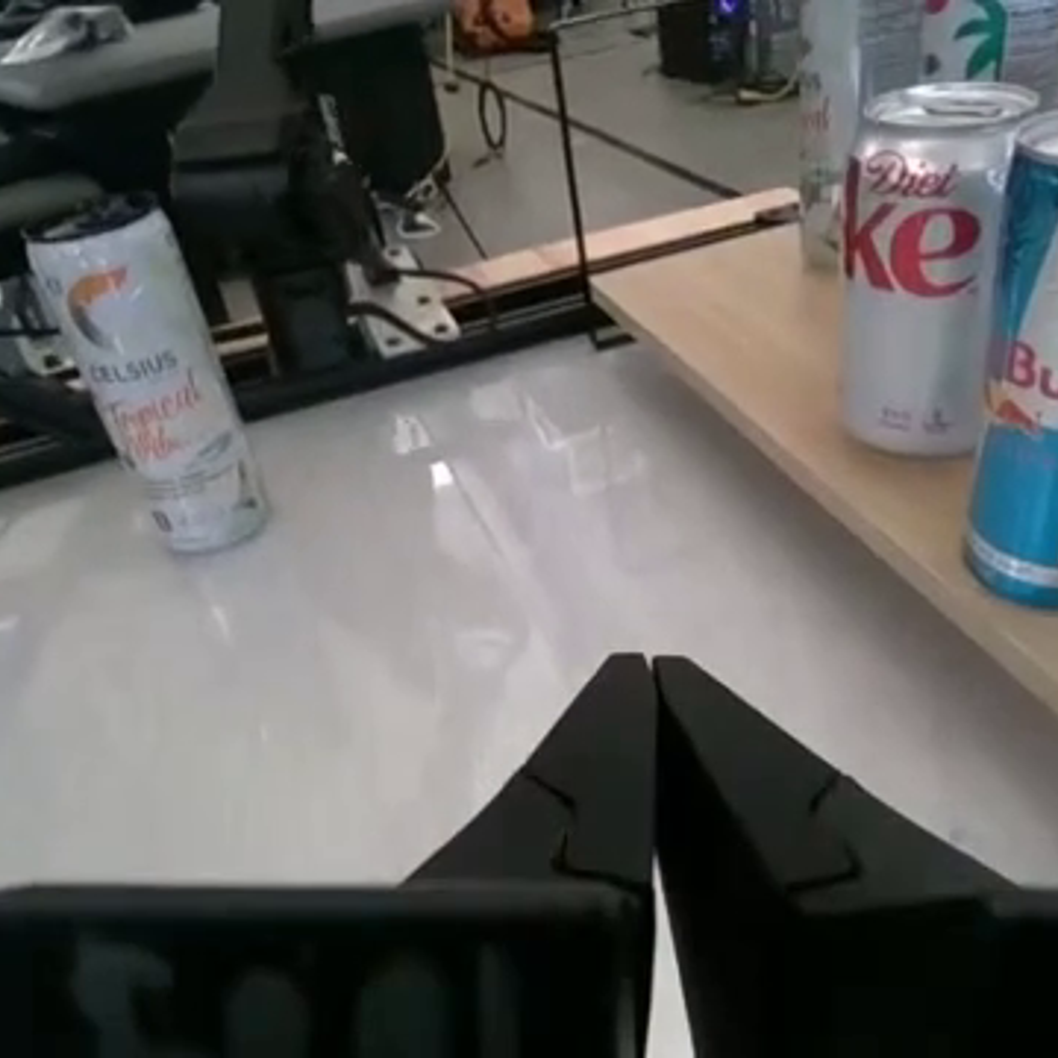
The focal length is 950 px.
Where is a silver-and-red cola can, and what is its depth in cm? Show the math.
Pixel: (924, 186)
Edge pixels: (887, 451), (951, 84)
Apparent span = sqrt((951 - 887)^2 + (451 - 84)^2) = 373 px
Real span: about 12.6 cm
Distance = focal length * real span / apparent span = 950 * 12.6 / 373 = 32.1 cm
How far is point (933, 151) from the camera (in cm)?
29.6
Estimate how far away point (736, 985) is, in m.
0.071
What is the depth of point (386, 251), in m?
0.607
